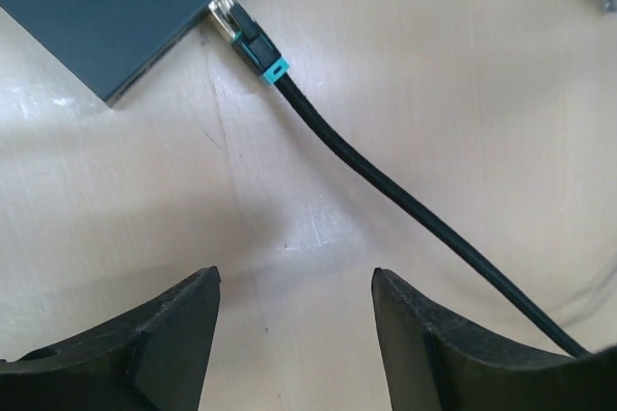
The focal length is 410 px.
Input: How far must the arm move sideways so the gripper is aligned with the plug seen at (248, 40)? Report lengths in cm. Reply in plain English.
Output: Approximately 1.8 cm left.
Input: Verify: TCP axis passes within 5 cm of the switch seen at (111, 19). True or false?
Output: False.
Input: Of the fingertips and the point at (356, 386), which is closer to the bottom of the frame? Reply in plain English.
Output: The point at (356, 386) is closer to the bottom edge than the fingertips.
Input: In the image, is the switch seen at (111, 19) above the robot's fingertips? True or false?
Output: True.
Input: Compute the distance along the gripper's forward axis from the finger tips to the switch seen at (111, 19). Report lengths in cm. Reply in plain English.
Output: Around 5.3 cm to go.
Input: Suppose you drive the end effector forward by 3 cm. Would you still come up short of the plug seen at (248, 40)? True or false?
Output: True.
